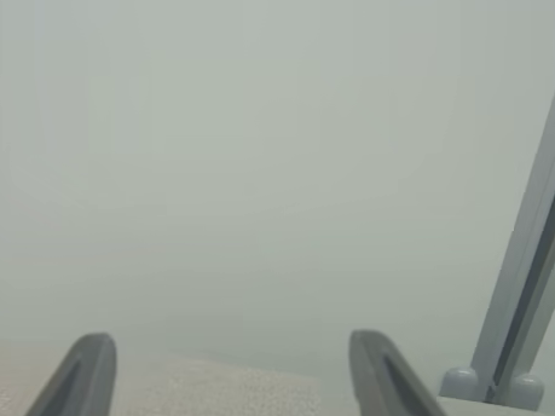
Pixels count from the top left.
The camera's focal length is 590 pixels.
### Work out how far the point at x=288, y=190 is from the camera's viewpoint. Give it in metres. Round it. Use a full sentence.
The camera is separated from the point at x=288, y=190 by 0.66 metres.

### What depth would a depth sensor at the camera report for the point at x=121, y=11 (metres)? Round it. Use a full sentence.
The distance between the camera and the point at x=121, y=11 comes out to 0.63 metres.

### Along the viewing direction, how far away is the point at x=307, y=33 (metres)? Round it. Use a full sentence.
By my estimate, the point at x=307, y=33 is 0.61 metres from the camera.

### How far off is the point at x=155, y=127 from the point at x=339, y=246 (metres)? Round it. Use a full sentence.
From the point at x=339, y=246 to the point at x=155, y=127 it is 0.24 metres.

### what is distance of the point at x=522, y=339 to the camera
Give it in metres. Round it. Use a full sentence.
The point at x=522, y=339 lies at roughly 0.69 metres from the camera.

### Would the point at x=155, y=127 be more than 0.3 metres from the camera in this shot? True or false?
True

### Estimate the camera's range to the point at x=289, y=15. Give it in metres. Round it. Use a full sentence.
From where the picture was taken, the point at x=289, y=15 is about 0.61 metres away.

